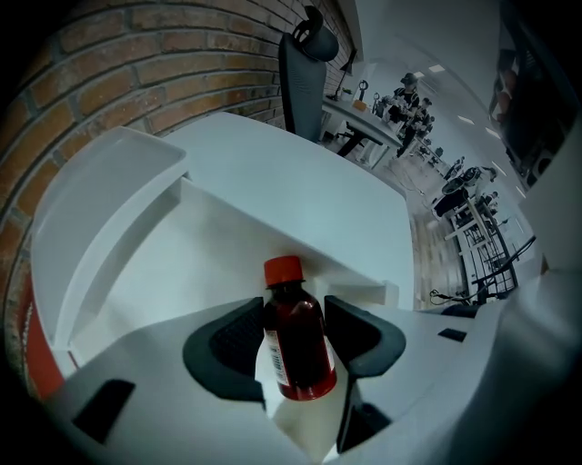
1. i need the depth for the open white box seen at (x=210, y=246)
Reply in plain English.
The depth is 0.132 metres.
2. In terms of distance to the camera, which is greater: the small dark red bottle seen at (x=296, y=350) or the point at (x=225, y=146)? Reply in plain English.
The point at (x=225, y=146) is further away.
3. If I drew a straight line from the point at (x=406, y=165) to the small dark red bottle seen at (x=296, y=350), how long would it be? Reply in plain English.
About 4.314 metres, straight-line.
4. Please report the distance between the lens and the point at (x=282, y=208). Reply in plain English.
Around 0.180 metres.
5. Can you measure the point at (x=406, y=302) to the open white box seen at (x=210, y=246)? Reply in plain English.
It's about 0.271 metres.
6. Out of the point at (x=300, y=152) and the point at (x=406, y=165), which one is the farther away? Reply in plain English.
I think the point at (x=406, y=165).
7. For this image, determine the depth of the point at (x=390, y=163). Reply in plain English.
It's about 2.322 metres away.
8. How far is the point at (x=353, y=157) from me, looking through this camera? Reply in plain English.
It's 1.868 metres away.
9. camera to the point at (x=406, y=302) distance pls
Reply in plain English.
0.155 metres or so.
